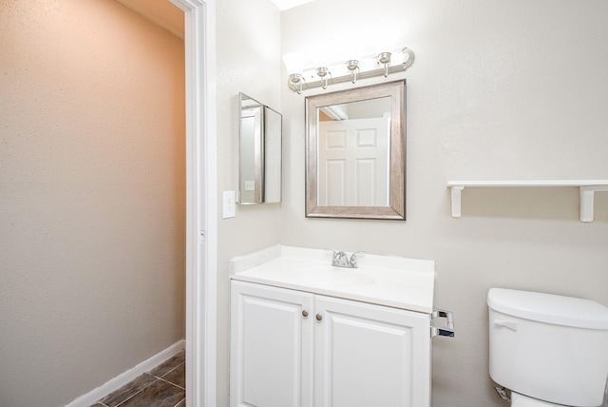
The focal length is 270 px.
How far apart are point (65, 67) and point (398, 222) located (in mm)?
1916

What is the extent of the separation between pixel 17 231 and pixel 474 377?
2250 millimetres

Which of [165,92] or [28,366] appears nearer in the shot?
[28,366]

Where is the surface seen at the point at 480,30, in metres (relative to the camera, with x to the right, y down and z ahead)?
(0.83, -0.81, 1.29)

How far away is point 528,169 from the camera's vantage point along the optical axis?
1217 millimetres

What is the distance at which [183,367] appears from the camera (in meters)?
1.92

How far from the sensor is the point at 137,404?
5.10 ft

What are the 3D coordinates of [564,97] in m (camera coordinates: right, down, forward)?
(1.10, -0.45, 1.16)

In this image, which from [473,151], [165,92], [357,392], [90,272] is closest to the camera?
[357,392]

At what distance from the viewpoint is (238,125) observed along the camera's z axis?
1.36 m

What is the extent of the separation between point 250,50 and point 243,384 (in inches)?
67.2

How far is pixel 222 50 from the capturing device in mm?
1309

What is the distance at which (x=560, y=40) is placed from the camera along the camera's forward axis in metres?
1.17

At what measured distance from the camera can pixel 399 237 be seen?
146cm

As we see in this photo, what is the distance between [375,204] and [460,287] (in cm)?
57

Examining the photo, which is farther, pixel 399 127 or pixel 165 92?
pixel 165 92

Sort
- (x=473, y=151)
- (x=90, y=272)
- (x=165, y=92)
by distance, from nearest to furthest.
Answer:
(x=473, y=151) → (x=90, y=272) → (x=165, y=92)

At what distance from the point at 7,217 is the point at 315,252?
1484 mm

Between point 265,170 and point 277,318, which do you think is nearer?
point 277,318

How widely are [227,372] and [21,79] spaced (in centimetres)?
168

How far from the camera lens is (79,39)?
1.47m

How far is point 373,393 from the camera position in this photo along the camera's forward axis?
3.44 ft

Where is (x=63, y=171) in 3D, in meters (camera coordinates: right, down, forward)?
(-1.25, -0.17, 1.42)
